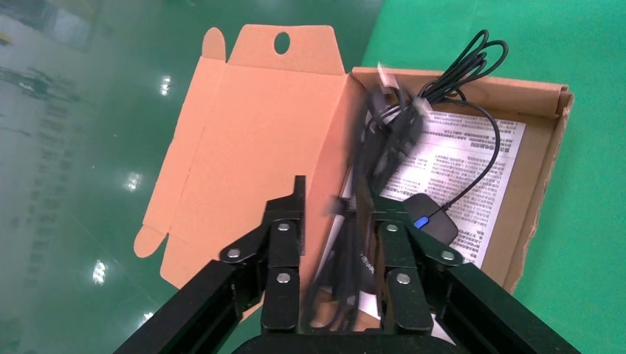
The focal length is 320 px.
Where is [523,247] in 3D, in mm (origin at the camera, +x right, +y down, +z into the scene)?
(153, 49, 233)

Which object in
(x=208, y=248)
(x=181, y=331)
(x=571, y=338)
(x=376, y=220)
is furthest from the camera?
(x=208, y=248)

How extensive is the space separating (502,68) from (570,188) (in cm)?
11.1

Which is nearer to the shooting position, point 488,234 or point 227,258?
point 227,258

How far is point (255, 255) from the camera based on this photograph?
108mm

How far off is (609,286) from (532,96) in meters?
0.139

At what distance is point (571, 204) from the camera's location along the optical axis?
0.233 meters

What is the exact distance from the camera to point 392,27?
33.1cm

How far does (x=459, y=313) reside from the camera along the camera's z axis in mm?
98

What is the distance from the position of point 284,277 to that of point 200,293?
24 mm

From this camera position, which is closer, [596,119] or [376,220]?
[376,220]

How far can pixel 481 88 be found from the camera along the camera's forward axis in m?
0.243

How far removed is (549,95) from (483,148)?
62mm

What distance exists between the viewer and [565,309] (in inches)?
8.90

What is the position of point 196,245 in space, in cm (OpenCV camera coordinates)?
(-14.2, 7.9, 39.0)

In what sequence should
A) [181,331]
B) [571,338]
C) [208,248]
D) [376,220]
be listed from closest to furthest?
[181,331] → [376,220] → [571,338] → [208,248]

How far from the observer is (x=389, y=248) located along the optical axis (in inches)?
4.28

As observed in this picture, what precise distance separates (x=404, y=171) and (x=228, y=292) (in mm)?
234

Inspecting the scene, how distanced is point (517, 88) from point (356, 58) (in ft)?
0.559

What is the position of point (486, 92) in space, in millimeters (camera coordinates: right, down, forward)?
(133, -68, 246)

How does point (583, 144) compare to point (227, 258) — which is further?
point (583, 144)

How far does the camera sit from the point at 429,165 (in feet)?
0.944

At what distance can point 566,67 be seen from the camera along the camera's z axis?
0.246 metres
